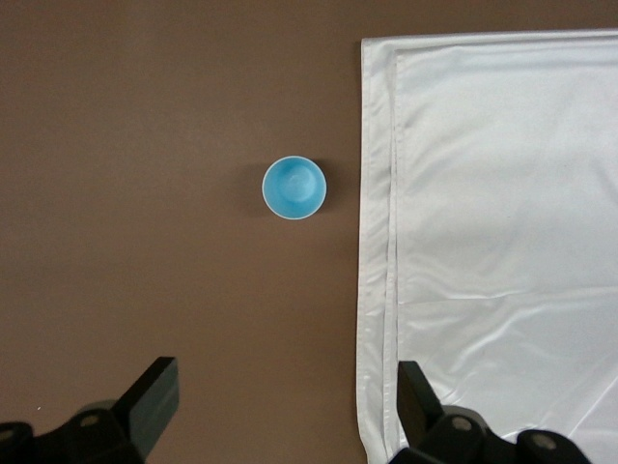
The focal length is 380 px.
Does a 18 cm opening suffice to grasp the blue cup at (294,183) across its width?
Yep.
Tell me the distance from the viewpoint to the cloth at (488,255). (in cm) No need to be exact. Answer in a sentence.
It's roughly 55 cm from the lens.
